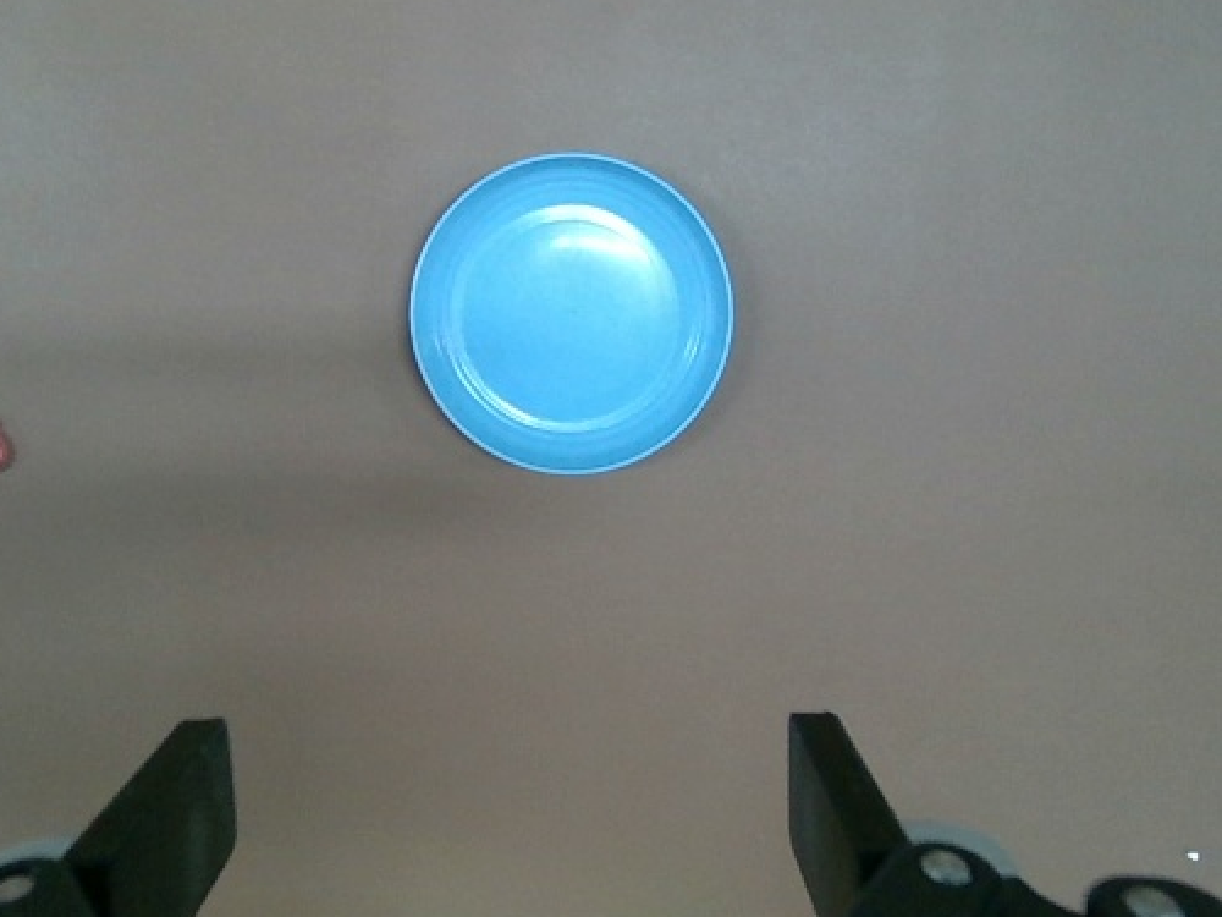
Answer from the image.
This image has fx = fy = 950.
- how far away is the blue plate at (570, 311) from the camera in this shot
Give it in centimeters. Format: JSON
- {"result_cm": 59.8}
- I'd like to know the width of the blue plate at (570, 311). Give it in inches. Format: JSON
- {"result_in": 7.9}
